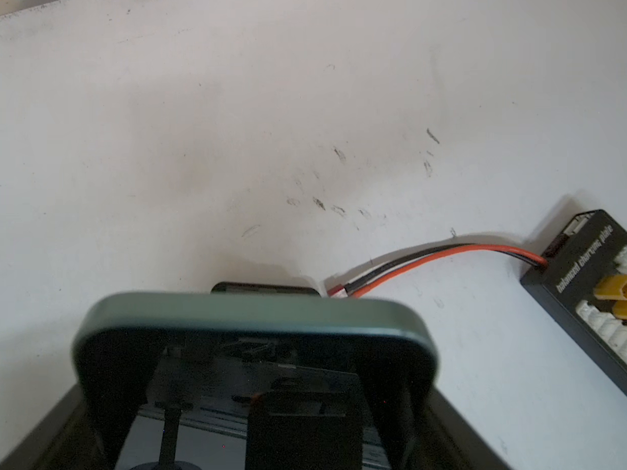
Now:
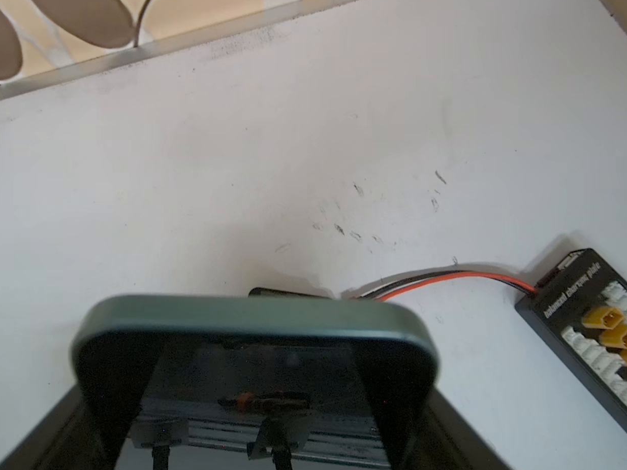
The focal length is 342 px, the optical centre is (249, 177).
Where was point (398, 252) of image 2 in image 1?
[388, 227]
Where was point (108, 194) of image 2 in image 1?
[22, 174]
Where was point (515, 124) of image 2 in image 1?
[511, 72]
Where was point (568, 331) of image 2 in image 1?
[583, 306]
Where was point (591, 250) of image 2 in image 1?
[602, 212]
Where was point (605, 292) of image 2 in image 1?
[618, 257]
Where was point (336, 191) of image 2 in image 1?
[313, 158]
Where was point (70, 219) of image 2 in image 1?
out of view
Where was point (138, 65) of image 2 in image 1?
[54, 6]
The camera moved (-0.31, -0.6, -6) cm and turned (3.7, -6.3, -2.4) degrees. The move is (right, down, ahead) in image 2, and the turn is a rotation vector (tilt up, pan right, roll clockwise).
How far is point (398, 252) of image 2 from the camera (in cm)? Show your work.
In image 1: (388, 227)
Lens distortion: small
With the camera's turn undone = (388, 227) rotated by (-3.7, 6.3, 2.4) degrees = (433, 260)
Shift in x = 433 - 398 = 35 px
Pixels from centre = 433 - 249 = 184 px
Depth = (focal length * move right - pixels from centre * move ahead) / shift = (342 * (-0.31) - 184 * (-6)) / 35 = (-106.02 - (-1104)) / 35 = 997.98 / 35 = 28.5 cm
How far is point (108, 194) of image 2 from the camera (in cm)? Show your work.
In image 1: (22, 174)
Lens distortion: small
With the camera's turn undone = (22, 174) rotated by (-3.7, 6.3, 2.4) degrees = (72, 187)
Shift in x = 72 - 108 = -36 px
Pixels from centre = 72 - 249 = -177 px
Depth = (focal length * move right - pixels from centre * move ahead) / shift = (342 * (-0.31) - (-177) * (-6)) / (-36) = (-106.02 - 1062) / (-36) = -1168.02 / (-36) = 32.4 cm
